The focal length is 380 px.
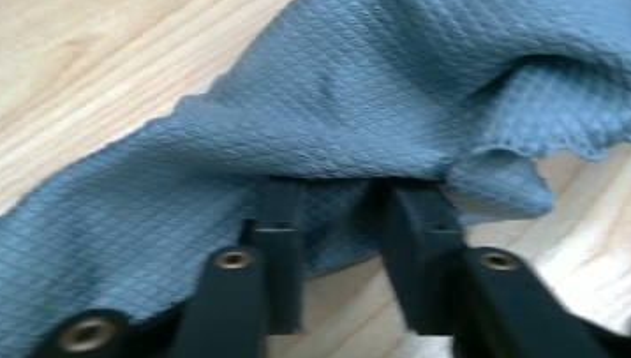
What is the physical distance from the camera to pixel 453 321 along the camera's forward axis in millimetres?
70

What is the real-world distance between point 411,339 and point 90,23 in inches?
5.90

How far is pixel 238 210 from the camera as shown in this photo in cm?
9.1

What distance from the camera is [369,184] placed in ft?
0.305

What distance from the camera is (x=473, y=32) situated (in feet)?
0.269

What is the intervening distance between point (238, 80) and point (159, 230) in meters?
0.042

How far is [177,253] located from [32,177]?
6.0cm

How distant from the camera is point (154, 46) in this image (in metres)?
0.133

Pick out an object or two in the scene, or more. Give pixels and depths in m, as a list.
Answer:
- cloth (355, 99): 0.093 m

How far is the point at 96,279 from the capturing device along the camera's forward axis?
90mm

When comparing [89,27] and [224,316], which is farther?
[89,27]

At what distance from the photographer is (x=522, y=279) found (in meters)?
0.063

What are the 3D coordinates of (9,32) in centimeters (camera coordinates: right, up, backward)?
(-10.9, 5.2, -13.2)

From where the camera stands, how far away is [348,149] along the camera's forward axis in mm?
85

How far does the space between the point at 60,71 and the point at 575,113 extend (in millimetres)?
151

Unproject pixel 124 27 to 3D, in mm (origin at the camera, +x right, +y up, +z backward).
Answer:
(-69, 55, -136)

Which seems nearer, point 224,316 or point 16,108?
point 224,316

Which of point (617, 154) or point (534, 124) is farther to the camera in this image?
point (617, 154)
